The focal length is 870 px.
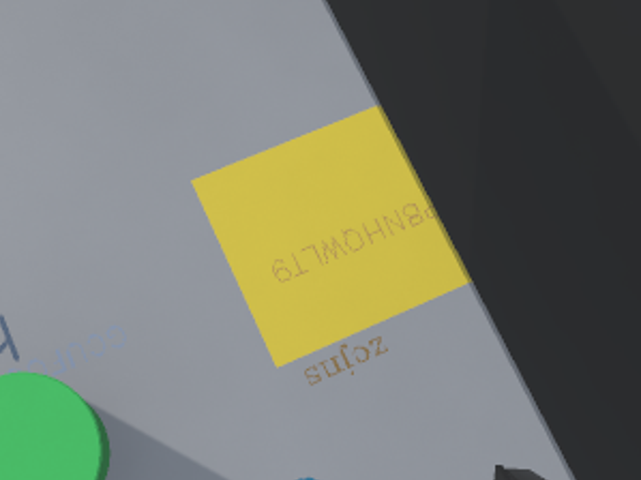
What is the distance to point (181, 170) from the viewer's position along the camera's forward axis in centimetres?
21.7

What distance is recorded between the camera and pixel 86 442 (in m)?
0.164

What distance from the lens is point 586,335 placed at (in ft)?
2.577

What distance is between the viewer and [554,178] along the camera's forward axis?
73.3 cm

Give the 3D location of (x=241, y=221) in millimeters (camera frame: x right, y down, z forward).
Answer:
(-20, -5, 216)

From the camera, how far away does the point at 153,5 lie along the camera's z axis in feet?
0.744

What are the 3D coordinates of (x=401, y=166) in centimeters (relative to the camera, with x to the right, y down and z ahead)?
(2.0, -1.9, 22.8)

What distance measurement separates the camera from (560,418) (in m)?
0.892

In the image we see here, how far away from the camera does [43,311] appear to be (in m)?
0.202

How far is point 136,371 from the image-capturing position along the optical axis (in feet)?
0.664
